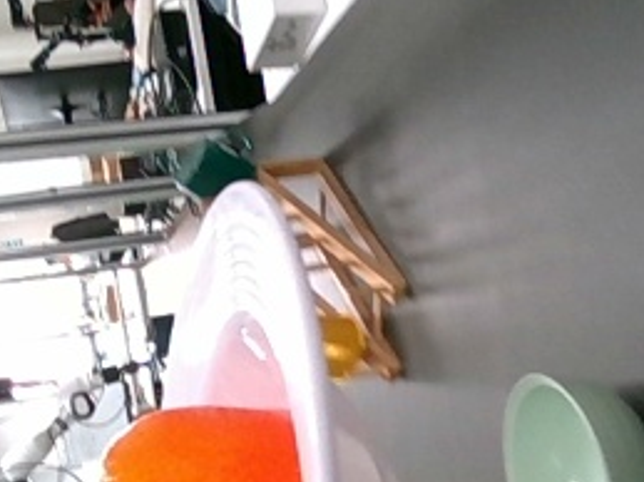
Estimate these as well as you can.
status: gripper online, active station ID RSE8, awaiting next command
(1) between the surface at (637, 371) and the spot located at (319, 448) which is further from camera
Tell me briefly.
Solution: The surface at (637, 371).
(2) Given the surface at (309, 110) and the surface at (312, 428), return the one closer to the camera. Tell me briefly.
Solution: Looks like the surface at (312, 428).
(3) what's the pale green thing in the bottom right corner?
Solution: It looks like a pale green bowl, partly cut off by the frame.
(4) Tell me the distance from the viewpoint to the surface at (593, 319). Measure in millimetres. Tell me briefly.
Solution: Somewhere near 602 millimetres.
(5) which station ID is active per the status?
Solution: RSE8
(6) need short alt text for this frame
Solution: Tilted wrist-camera view of a cluttered lab workspace
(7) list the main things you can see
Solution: pale pink container, bright orange object, green bowl, wooden rack, yellow object, grey surface, metal frames, cables
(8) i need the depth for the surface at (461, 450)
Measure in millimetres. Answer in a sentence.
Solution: I'd say 836 millimetres.
